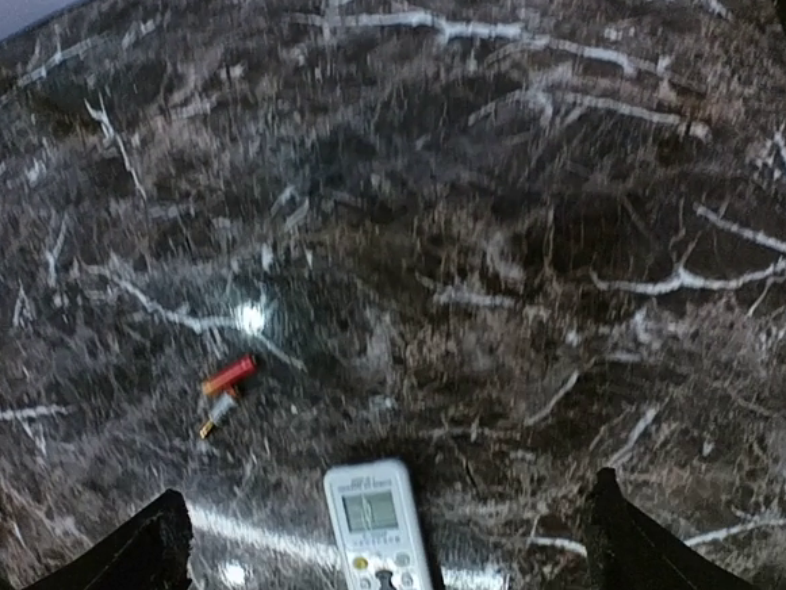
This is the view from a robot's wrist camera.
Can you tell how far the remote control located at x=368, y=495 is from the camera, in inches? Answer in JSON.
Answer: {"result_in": 9.4}
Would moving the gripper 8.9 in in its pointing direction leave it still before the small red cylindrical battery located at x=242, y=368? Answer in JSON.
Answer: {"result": false}
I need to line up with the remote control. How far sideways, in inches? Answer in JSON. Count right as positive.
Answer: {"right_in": -0.4}
